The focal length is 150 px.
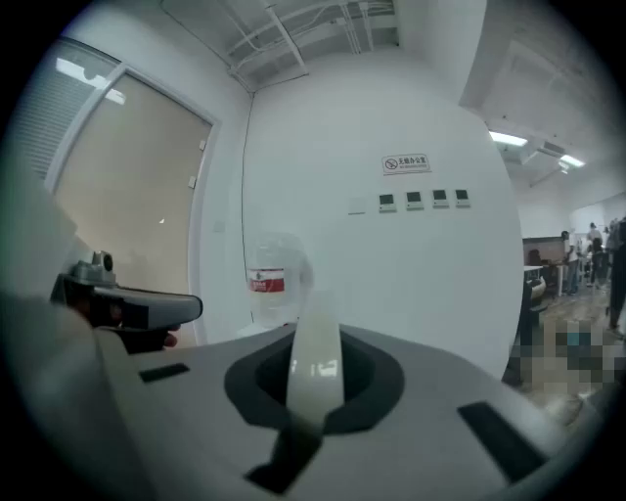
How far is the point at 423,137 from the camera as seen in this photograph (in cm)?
59.3

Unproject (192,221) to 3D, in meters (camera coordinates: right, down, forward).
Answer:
(-0.885, -0.205, 0.873)

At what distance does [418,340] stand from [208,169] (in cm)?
179.8

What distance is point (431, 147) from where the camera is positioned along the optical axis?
0.577 m

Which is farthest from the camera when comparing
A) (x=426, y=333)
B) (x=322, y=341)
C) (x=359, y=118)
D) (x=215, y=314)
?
(x=215, y=314)

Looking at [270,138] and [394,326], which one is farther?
[270,138]

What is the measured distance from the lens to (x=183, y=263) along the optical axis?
0.833 meters

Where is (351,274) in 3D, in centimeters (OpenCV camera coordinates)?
(18.5, 12.3, 72.2)

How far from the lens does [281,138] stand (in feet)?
3.164

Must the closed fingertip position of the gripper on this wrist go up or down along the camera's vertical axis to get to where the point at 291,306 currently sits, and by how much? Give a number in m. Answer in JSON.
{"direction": "down", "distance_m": 0.211}

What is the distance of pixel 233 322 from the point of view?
39.84 inches

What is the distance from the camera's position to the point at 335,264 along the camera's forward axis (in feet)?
2.481

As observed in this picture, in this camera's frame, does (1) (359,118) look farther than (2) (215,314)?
No

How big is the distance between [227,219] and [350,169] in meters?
1.009

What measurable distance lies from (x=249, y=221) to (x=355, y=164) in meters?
0.795

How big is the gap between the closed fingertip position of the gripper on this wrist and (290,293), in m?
0.575

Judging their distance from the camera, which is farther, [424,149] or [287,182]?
[287,182]

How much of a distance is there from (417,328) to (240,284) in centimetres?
113.3

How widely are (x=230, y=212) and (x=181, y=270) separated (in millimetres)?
580

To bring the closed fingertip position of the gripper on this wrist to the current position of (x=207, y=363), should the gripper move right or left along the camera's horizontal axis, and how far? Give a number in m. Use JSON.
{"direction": "left", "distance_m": 0.034}

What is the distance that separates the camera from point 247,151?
110.2 cm

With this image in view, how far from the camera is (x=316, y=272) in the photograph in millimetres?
795

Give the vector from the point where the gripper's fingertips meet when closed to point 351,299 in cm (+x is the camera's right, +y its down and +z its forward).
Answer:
(19.3, 20.0, 60.7)

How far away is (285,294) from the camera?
633 mm

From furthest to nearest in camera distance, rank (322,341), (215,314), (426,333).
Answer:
(215,314)
(426,333)
(322,341)

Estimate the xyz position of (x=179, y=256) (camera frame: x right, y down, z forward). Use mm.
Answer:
(-946, 48, 815)

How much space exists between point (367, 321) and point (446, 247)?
1.728 feet
